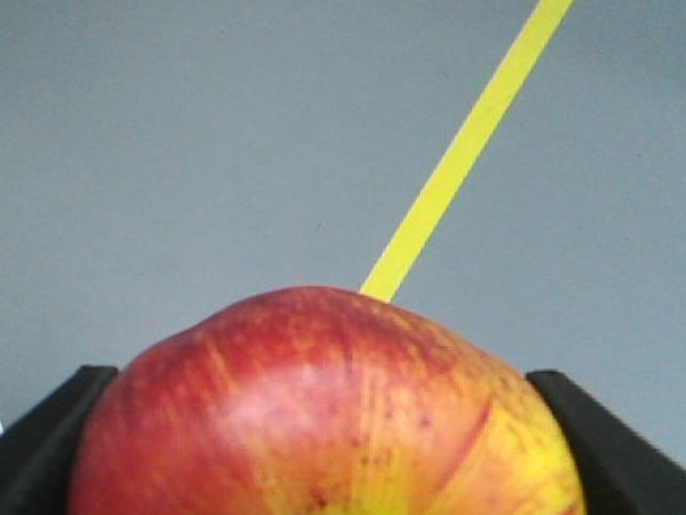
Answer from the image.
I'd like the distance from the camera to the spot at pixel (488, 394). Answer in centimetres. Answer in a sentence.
The estimated depth of the spot at pixel (488, 394) from the camera is 10.1 cm.
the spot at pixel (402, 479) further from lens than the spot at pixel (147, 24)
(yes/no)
No.
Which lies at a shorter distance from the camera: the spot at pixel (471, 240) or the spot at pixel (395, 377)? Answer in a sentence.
The spot at pixel (471, 240) and the spot at pixel (395, 377) differ in depth, and the closer of them is the spot at pixel (395, 377).
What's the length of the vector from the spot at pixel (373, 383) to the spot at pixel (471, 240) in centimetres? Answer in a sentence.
The spot at pixel (373, 383) and the spot at pixel (471, 240) sit about 120.5 cm from each other.
